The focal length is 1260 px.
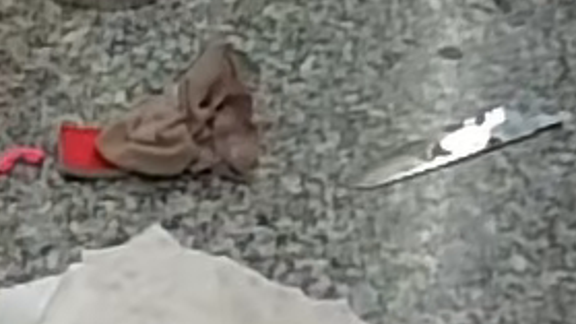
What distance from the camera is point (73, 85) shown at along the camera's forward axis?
0.577m

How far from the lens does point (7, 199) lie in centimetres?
51.4

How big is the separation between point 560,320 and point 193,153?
15.7 cm

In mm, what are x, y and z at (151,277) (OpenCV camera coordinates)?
(-52, 44, 478)

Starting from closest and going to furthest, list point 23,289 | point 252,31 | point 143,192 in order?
point 23,289 → point 143,192 → point 252,31

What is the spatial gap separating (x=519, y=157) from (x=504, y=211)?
3.7cm

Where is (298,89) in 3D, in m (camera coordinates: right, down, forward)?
(0.005, -0.033, 0.587)

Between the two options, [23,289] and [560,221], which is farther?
[560,221]

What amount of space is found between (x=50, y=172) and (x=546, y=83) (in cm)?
23.7

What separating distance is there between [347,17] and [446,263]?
17.4cm

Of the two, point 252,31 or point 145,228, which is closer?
point 145,228

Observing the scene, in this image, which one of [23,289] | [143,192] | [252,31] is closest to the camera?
[23,289]

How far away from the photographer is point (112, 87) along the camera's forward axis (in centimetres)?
57.9

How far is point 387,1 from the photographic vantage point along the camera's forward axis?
65.1 centimetres

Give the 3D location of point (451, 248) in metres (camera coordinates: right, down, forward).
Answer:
(0.064, 0.034, 0.509)

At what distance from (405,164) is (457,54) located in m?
0.086

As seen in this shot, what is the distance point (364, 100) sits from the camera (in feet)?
1.910

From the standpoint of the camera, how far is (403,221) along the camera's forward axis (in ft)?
1.711

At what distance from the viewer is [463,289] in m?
0.494

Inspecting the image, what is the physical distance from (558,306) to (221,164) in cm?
14.4

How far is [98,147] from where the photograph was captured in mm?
525

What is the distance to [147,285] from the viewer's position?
1.557 ft
